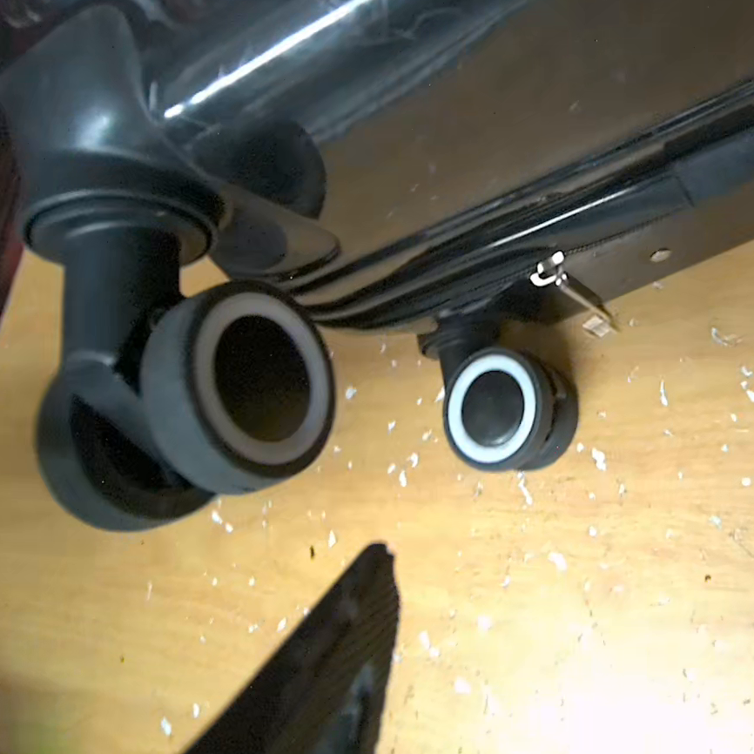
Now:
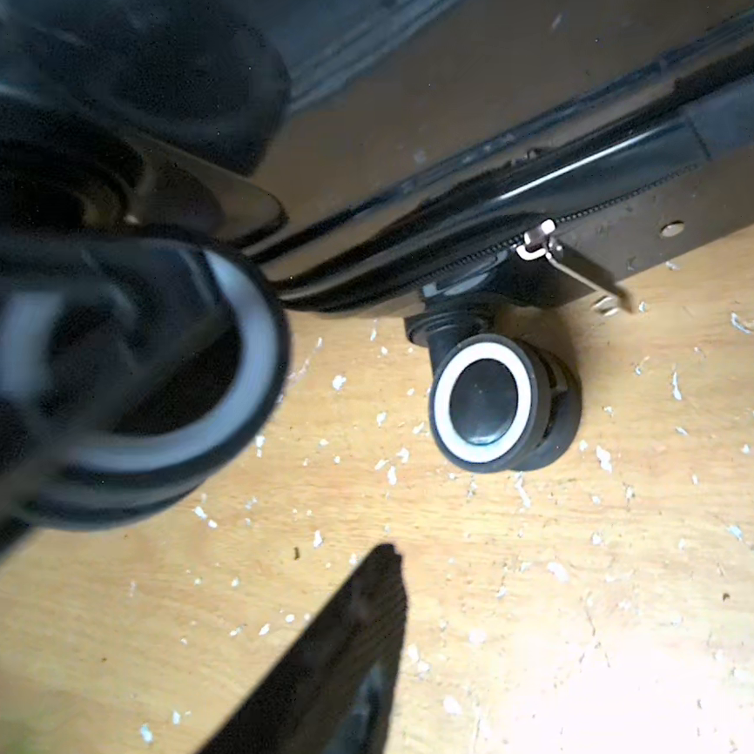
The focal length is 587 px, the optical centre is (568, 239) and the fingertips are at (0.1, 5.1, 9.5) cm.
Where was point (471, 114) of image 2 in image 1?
[497, 171]
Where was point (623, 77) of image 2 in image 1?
[624, 143]
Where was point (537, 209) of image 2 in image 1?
[549, 243]
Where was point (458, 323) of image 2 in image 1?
[467, 338]
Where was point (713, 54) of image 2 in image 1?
[695, 123]
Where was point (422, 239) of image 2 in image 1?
[449, 268]
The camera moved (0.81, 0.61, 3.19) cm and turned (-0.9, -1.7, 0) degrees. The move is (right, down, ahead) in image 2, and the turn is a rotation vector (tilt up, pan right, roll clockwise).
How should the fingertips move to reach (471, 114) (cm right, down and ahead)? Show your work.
Same point in image 1: (497, 171)
Lens distortion: small
With the camera's turn undone = (497, 171) rotated by (0.9, 1.7, 0) degrees = (514, 162)
Disparity in y = 162 - 114 = 48 px
Pixels from centre = 162 - 239 = -77 px
Depth = (focal length × move down - pixels from centre × move ahead) / disparity = (587 × 0.61 - (-77) × 3.19) / 48 = (358.07 - (-245.63)) / 48 = 603.7 / 48 = 12.6 cm
Right of the camera ≈ -2.1 cm
Down from the camera ≈ -2.5 cm
From the fingertips = (right, down, depth) - fingertips = (-2.1, -2.5, 12.6) - (0.1, 5.1, 9.5) = (-2.2, -7.6, 3.1) cm
If I closed now, would that point be between the fingertips? no
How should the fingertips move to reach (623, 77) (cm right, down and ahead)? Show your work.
Same point in image 1: (624, 143)
Lens distortion: small
With the camera's turn undone = (624, 143) rotated by (0.9, 1.7, 0) degrees = (642, 133)
Disparity in y = 133 - 77 = 56 px
Pixels from centre = 133 - 239 = -106 px
Depth = (focal length × move down - pixels from centre × move ahead) / disparity = (587 × 0.61 - (-106) × 3.19) / 56 = (358.07 - (-338.14)) / 56 = 696.21 / 56 = 12.4 cm
Right of the camera ≈ 1.2 cm
Down from the camera ≈ -3.2 cm
From the fingertips = (right, down, depth) - fingertips = (1.2, -3.2, 12.4) - (0.1, 5.1, 9.5) = (1.1, -8.3, 2.9) cm
If I closed now, would that point be between the fingertips? no
